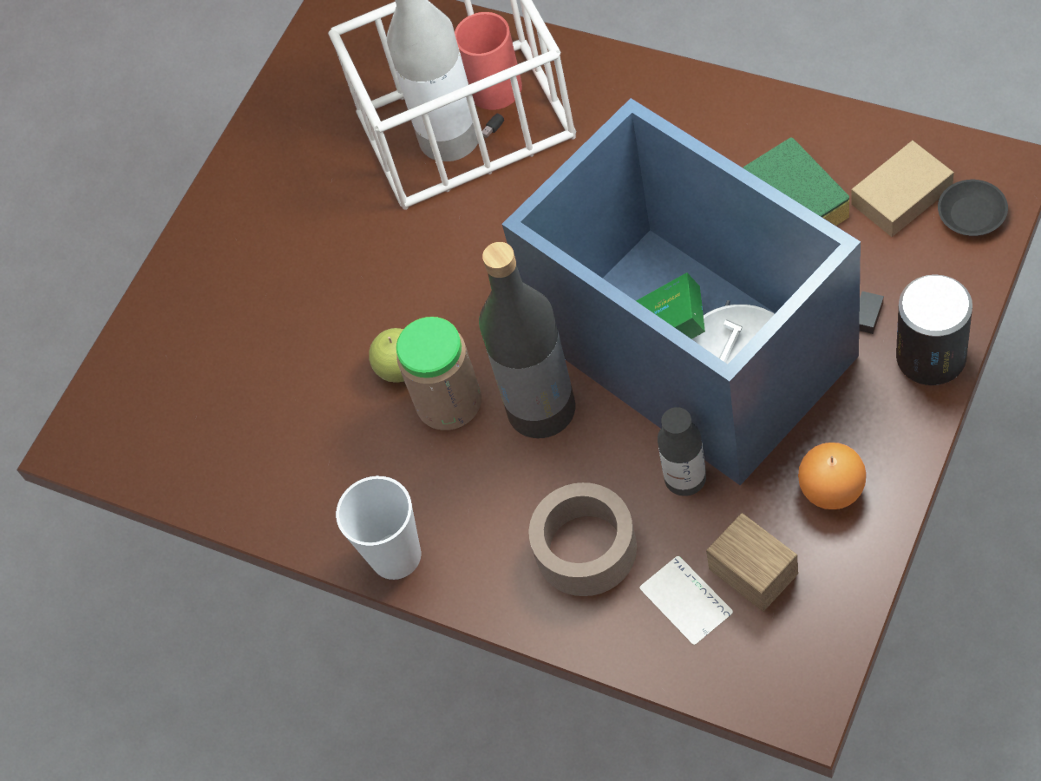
the plug distance from lens	2.24 m
gripper opening for the box at (901,188)	0.07 m
the bowl at (972,207) grasp width	0.08 m
the box at (901,188) overall length	0.10 m
